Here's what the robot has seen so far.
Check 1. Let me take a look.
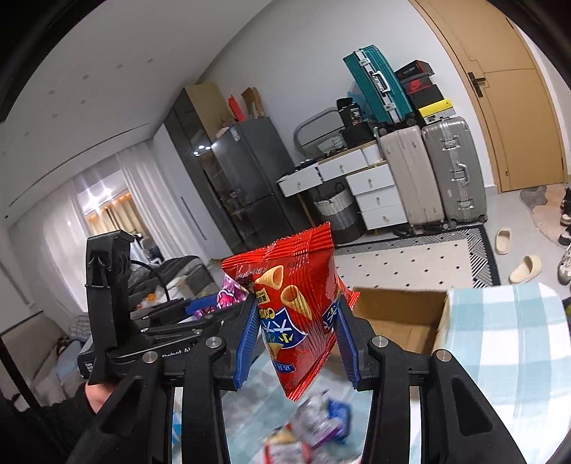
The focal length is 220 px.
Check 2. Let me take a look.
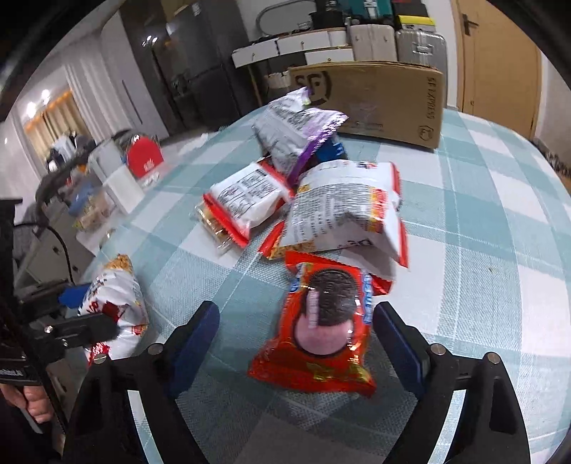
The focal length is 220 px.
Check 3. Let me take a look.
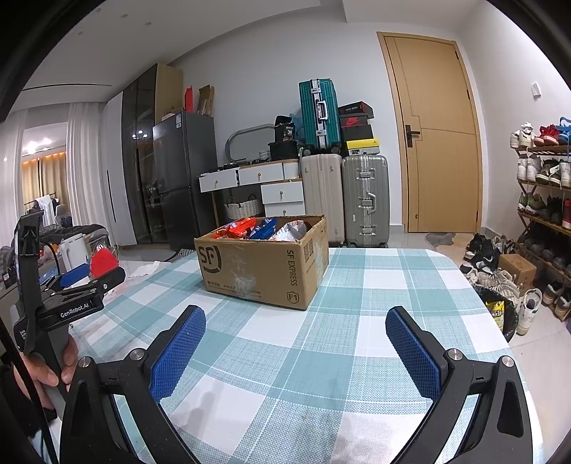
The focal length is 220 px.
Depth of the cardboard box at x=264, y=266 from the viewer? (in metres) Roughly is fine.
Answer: Approximately 0.3 metres.
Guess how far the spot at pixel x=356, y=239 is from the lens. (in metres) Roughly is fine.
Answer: Approximately 1.9 metres.
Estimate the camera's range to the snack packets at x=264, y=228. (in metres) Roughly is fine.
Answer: Approximately 0.4 metres.
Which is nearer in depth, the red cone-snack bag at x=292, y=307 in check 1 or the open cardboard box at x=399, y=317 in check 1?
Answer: The red cone-snack bag.
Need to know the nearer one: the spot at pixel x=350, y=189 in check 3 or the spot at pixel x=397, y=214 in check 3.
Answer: The spot at pixel x=350, y=189 in check 3.
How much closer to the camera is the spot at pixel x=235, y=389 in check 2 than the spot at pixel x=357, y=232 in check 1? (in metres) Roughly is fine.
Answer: 2.0 metres.
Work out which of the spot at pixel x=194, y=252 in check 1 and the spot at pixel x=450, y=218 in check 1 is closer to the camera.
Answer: The spot at pixel x=450, y=218 in check 1.
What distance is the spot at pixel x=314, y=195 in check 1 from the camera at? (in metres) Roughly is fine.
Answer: Approximately 2.2 metres.
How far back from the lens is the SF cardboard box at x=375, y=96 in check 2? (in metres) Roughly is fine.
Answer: Approximately 0.2 metres.
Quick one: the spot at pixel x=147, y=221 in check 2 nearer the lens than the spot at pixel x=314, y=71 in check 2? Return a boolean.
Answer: False
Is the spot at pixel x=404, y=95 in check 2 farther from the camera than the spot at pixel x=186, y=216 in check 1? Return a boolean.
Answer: False
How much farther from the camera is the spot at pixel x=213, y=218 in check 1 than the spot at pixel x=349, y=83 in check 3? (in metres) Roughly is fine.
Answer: 1.5 metres.
